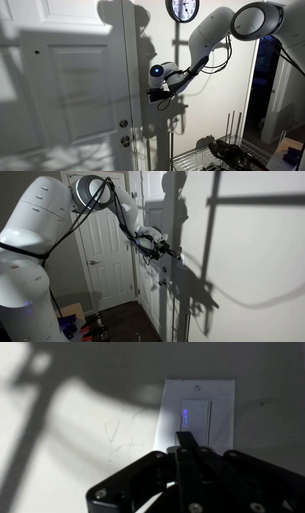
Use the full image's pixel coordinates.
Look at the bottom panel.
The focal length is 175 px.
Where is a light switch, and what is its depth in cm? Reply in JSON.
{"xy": [196, 415], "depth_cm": 19.3}
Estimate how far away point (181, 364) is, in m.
0.223
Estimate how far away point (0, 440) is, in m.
0.254
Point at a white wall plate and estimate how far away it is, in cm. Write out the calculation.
Position in the image: (221, 413)
Edges: (159, 414), (234, 417)
Apparent size = sqrt((234 - 159)**2 + (417 - 414)**2) = 75 px
Actual size ~ 8.1 cm
Depth = focal length * actual size / apparent size = 175 * 8.1 / 75 = 18.9 cm
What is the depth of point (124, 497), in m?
0.086
